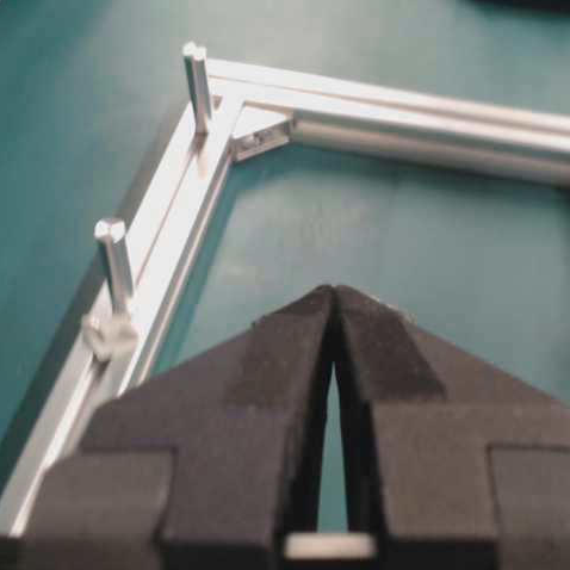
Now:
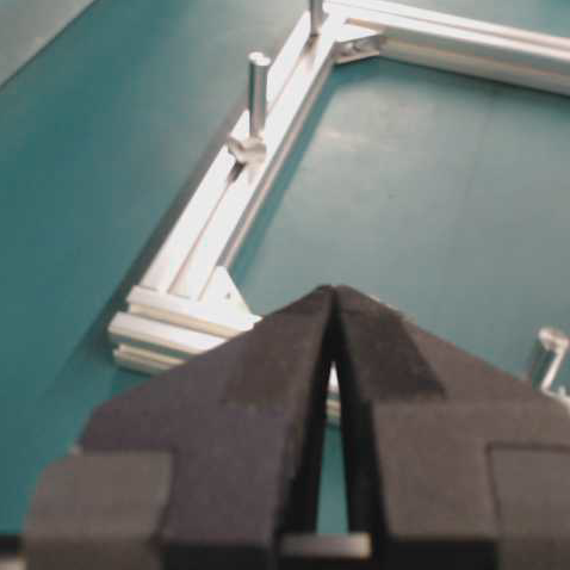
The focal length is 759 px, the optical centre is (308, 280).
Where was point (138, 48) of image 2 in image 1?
out of view
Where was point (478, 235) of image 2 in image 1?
hidden
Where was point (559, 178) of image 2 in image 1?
[522, 310]
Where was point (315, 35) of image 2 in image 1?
[203, 133]
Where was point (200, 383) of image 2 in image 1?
on the gripper
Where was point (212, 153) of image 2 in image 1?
[77, 315]
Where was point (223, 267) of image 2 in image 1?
hidden
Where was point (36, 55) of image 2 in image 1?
out of view
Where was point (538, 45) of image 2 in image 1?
[486, 123]
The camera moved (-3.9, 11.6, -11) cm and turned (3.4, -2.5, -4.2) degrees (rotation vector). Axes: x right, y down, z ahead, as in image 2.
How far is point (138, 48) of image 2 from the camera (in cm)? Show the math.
In image 1: out of view, so can't triangulate
Depth by eye ≈ 57.8 cm
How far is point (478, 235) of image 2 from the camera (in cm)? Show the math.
In image 1: hidden, so can't triangulate
Depth by eye ≈ 46.1 cm
